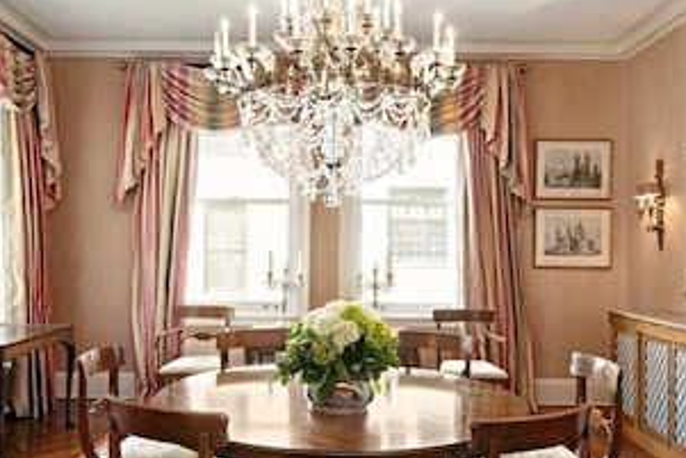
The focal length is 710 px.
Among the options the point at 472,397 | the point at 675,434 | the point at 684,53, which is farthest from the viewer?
the point at 684,53

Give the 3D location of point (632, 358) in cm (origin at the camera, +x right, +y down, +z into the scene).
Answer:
(197, 90, 484)

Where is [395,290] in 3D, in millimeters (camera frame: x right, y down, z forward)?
(433, 524, 5884)

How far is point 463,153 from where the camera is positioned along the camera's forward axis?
5762mm

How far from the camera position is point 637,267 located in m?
5.65

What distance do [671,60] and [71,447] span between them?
16.1 feet

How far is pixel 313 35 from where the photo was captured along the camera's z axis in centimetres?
305

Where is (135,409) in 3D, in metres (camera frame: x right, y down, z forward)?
(-0.57, 0.50, 1.90)

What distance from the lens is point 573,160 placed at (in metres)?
5.86

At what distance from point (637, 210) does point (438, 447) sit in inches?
165

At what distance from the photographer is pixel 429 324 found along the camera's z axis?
580 centimetres

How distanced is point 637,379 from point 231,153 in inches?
139

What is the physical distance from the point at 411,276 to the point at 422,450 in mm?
3825

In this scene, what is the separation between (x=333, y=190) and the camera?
11.5 ft

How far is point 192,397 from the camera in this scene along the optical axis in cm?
271

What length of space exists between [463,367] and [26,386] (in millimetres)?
3202

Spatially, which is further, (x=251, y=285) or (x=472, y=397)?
(x=251, y=285)

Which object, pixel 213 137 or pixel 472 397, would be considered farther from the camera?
pixel 213 137

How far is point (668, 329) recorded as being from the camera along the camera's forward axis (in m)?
4.27

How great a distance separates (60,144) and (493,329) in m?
3.83

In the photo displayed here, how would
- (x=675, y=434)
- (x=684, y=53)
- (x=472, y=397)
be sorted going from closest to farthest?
1. (x=472, y=397)
2. (x=675, y=434)
3. (x=684, y=53)

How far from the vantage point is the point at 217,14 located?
5192 millimetres

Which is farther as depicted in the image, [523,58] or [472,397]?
[523,58]
